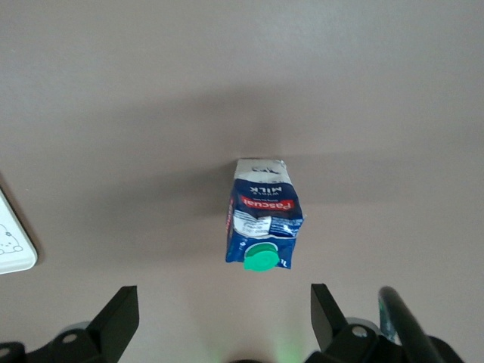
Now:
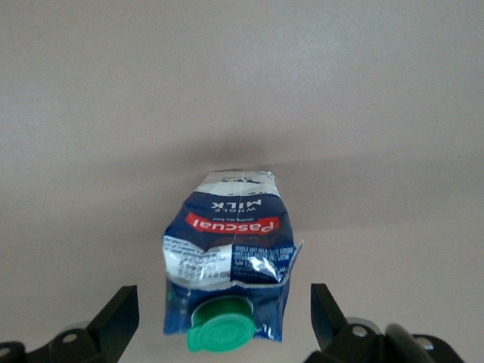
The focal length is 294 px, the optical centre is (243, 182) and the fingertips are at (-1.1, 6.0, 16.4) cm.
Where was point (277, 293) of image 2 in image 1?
[292, 242]
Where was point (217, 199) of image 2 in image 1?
[252, 184]
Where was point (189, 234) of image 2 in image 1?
[245, 209]
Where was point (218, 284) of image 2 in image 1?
[262, 236]
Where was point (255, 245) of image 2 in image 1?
[282, 217]
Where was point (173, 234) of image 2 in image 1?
[240, 209]
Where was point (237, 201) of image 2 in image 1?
[265, 187]
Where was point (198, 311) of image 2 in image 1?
[250, 249]
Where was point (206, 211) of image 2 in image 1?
[247, 193]
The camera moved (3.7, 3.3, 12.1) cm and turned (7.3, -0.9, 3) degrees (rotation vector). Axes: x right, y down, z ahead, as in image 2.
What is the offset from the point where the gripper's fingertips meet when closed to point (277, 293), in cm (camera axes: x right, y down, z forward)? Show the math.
Match in image 1: (292, 242)
Lens distortion: small
Without the rotation = (292, 242) rotated by (-7.3, 0.9, -3) degrees = (303, 280)
Shift in x = 303 - 277 = 26 px
Pixels from centre = 303 - 243 = 60 px
Depth = (focal length × move right - pixels from centre × move ahead) / shift = (294 × 3.7 - 60 × 12.1) / 26 = (1087.8 - 726) / 26 = 361.8 / 26 = 13.9 cm
Right of the camera = (x - centre x) × depth / focal length = (277 - 243) × 13.9 / 294 = 1.6 cm
Down from the camera = (y - centre y) × depth / focal length = (293 - 182) × 13.9 / 294 = 5.2 cm
From the fingertips = (right, down, depth) - fingertips = (1.6, 5.2, 13.9) - (-1.1, 6.0, 16.4) = (2.7, -0.8, -2.5) cm
Would closing now pinch that exact spot? maybe
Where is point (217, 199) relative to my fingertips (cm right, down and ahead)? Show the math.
Match in image 1: (252, 184)
Lens distortion: small
Without the rotation = (252, 184) rotated by (-7.3, 0.9, -3) degrees = (258, 221)
Shift in x = 258 - 217 = 41 px
Pixels from centre = 258 - 243 = 15 px
Depth = (focal length × move right - pixels from centre × move ahead) / shift = (294 × 3.7 - 15 × 12.1) / 41 = (1087.8 - 181.5) / 41 = 906.3 / 41 = 22.1 cm
Right of the camera = (x - centre x) × depth / focal length = (217 - 243) × 22.1 / 294 = -2.0 cm
Down from the camera = (y - centre y) × depth / focal length = (199 - 182) × 22.1 / 294 = 1.3 cm
From the fingertips = (right, down, depth) - fingertips = (-2.0, 1.3, 22.1) - (-1.1, 6.0, 16.4) = (-0.9, -4.7, 5.7) cm
Would closing now pinch that exact spot? no
